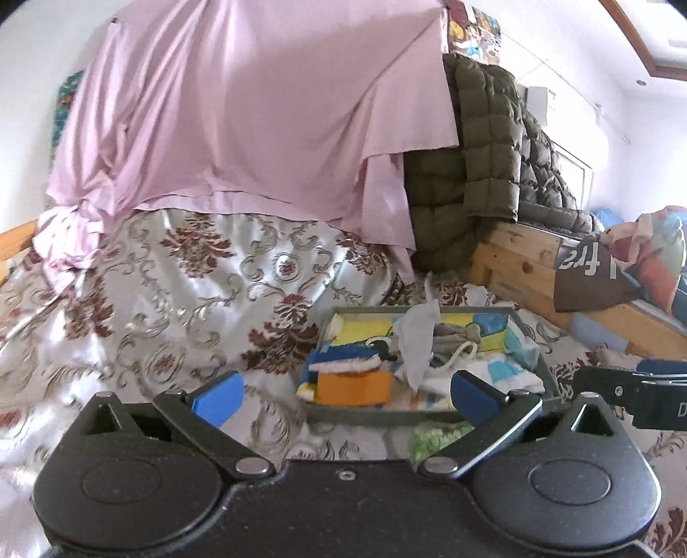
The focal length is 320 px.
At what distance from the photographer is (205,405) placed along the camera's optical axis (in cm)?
10.0

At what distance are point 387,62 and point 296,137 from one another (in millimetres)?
452

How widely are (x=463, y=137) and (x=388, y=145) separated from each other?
0.650 feet

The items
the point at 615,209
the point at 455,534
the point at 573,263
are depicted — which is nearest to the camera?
the point at 455,534

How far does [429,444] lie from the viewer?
0.311 meters

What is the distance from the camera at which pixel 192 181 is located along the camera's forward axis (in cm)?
77.1

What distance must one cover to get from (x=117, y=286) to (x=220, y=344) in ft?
0.741

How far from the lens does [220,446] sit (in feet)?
0.218

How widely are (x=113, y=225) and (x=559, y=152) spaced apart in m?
2.091

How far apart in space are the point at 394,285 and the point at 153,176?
2.469 feet

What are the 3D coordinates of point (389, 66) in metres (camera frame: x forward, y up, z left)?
(0.904, 0.803, -0.146)

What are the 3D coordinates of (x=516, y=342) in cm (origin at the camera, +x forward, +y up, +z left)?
(42.9, -6.8, -25.3)

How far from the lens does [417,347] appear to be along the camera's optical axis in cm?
43.3

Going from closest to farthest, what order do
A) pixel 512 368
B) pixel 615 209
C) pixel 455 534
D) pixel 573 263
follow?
1. pixel 455 534
2. pixel 512 368
3. pixel 573 263
4. pixel 615 209

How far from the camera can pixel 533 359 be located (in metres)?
0.402

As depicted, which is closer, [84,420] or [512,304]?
[84,420]

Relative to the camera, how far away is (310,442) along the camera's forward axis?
1.180 ft

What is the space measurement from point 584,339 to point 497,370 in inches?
11.18

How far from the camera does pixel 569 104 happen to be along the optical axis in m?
1.164

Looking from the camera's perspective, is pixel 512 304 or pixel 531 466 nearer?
pixel 531 466

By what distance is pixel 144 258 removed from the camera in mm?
535

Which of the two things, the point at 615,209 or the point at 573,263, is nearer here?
the point at 573,263

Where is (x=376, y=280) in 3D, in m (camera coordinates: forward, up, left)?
(0.699, 0.036, -0.064)
